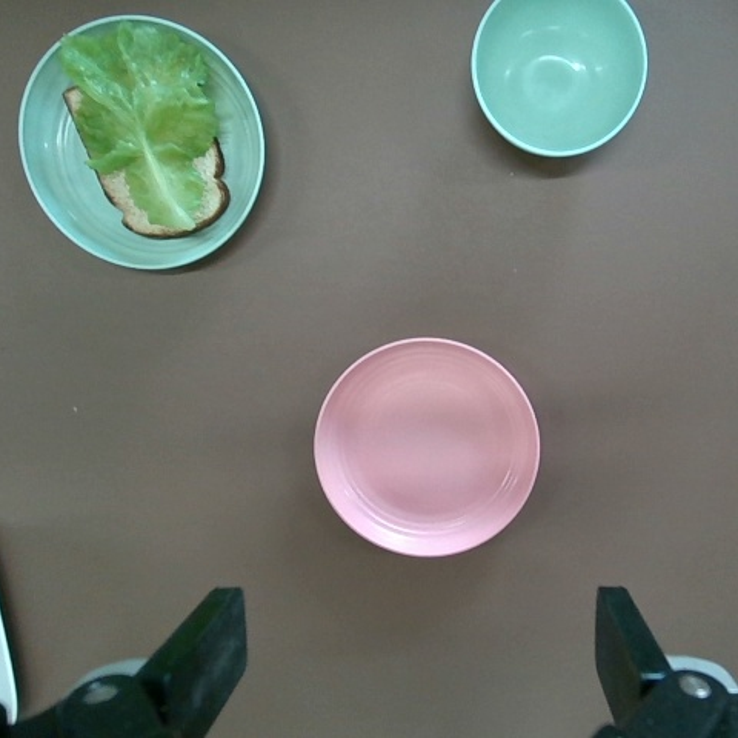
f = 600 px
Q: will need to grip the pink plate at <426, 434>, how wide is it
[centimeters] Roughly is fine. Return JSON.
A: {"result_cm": 20}
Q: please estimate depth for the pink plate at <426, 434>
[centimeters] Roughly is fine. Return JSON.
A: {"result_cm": 54}
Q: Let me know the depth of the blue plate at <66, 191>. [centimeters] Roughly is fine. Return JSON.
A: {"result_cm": 50}
